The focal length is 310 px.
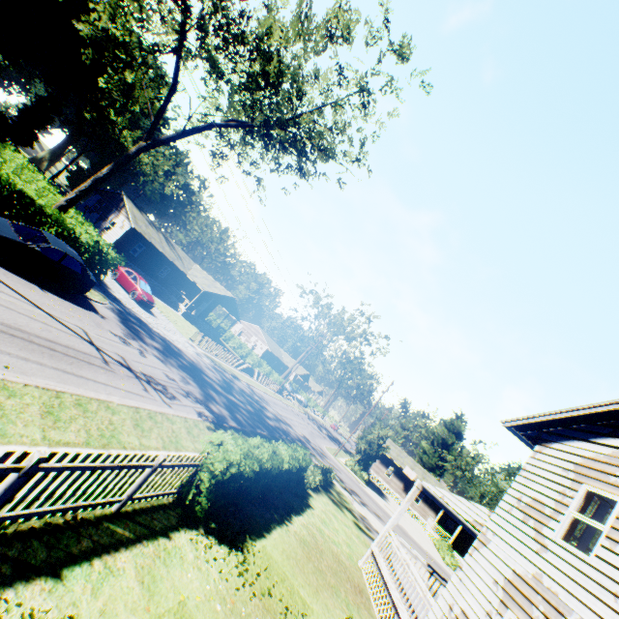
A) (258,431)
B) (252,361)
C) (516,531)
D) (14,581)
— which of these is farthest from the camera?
(252,361)

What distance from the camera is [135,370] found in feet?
42.0

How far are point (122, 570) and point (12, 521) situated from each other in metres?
1.87

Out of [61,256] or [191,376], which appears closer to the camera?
[61,256]

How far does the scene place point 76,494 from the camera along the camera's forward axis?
5.53 meters

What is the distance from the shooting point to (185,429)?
11.3 metres

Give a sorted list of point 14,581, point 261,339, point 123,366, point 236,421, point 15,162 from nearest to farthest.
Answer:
1. point 14,581
2. point 123,366
3. point 236,421
4. point 15,162
5. point 261,339

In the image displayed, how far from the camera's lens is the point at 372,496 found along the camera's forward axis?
110ft

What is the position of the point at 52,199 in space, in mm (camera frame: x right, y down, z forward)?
(-19122, -8174, 23047)

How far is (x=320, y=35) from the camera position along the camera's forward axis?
1775cm

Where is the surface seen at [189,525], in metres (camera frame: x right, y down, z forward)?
(-2.79, 5.00, 7.16)

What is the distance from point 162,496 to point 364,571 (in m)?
10.5

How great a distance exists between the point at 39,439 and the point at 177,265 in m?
37.8

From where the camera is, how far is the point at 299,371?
2948 inches

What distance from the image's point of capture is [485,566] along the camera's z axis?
8484mm

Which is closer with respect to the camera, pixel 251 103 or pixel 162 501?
pixel 162 501

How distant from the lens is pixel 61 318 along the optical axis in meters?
11.6

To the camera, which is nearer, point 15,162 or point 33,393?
point 33,393

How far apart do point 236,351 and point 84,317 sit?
42841mm

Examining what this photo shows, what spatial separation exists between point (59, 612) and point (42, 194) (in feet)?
95.7

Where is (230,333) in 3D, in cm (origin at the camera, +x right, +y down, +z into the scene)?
(-1450, 436, 5694)

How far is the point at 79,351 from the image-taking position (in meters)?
10.5

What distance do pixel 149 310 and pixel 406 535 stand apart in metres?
31.2
